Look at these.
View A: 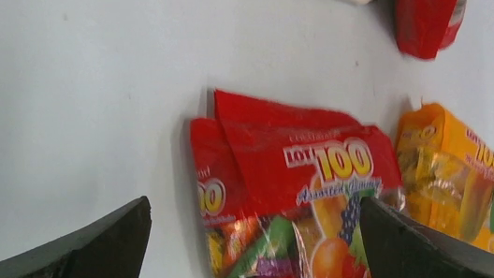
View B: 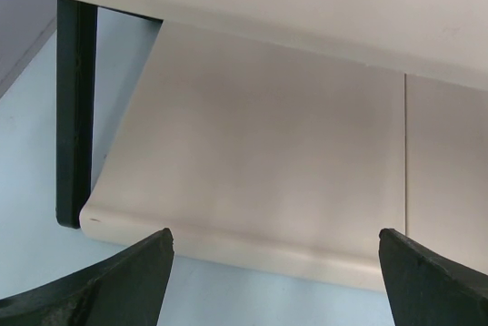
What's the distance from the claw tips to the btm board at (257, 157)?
13.0 cm

